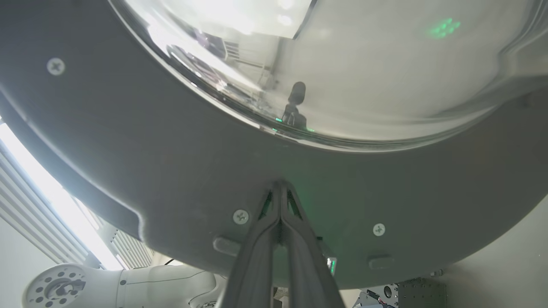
**Question:** How far away does the surface at x=78, y=278 sit from the point where this was shot?
**Answer:** 11.8 inches

**Question:** What's the camera depth reading for the surface at x=82, y=286?
**Answer:** 11.6 inches

**Question:** The surface at x=78, y=278 to the surface at x=82, y=286, how far?
**Answer:** 0.6 inches

